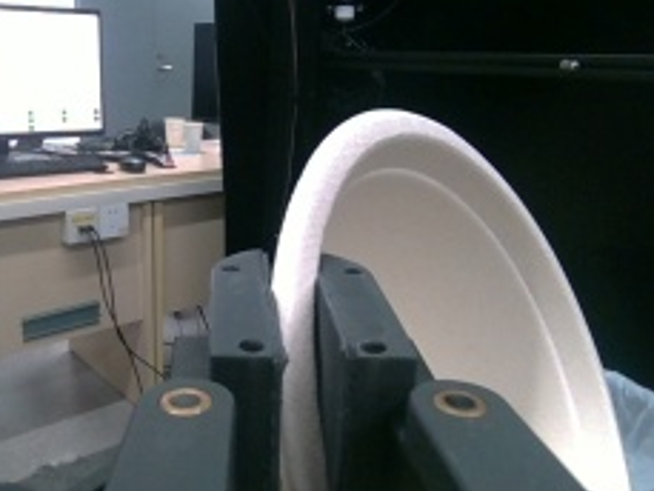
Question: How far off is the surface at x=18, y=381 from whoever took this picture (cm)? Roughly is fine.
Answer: 190 cm or so.

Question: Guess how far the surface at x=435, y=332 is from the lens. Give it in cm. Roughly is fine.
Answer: Around 20 cm.

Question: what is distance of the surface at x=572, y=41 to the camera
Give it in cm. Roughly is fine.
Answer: 117 cm, roughly.

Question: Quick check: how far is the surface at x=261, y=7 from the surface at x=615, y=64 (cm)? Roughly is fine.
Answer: Estimated: 69 cm.

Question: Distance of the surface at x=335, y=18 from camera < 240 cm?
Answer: yes

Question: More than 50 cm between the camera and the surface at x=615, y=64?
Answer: yes

